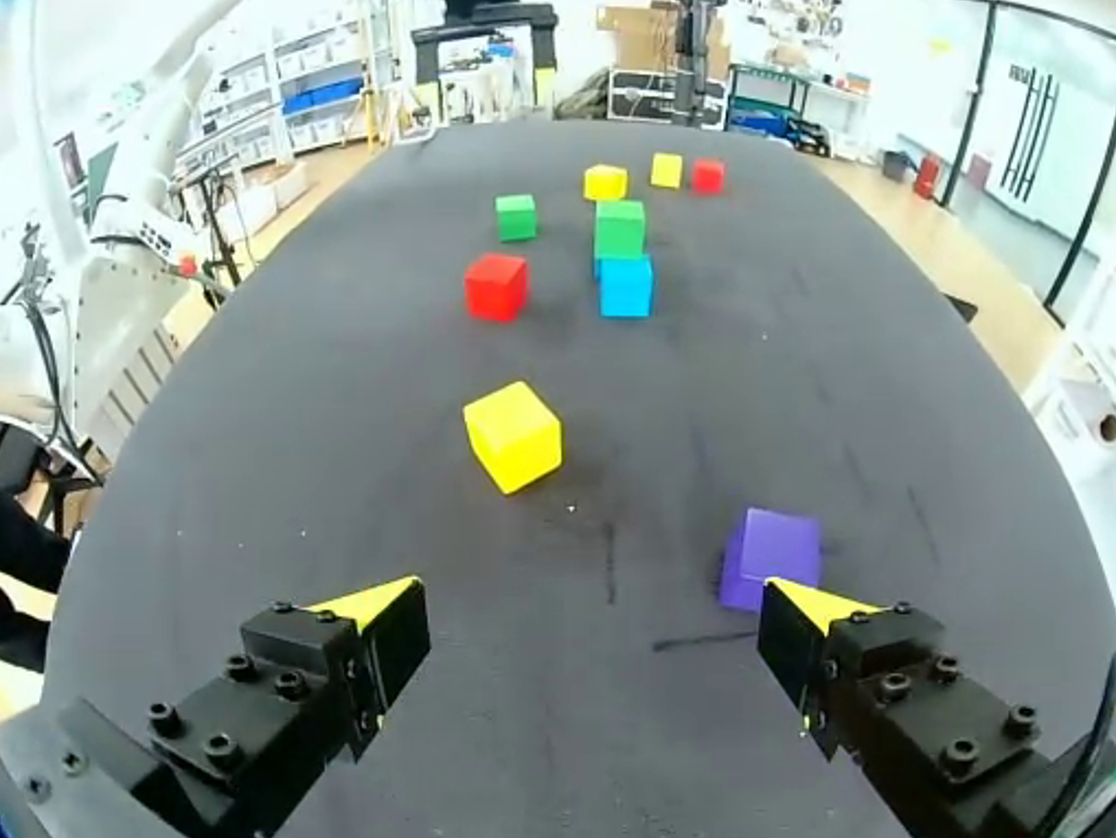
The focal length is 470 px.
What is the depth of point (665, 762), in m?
0.13
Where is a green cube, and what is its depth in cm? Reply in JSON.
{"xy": [516, 209], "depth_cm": 33.3}
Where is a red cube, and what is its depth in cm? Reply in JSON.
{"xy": [496, 279], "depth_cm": 25.8}
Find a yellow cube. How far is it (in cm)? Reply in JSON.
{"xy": [516, 433], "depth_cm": 18.0}
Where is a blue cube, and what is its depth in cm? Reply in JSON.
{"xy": [628, 279], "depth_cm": 26.9}
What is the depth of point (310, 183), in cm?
249.7
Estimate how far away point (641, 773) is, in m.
0.12
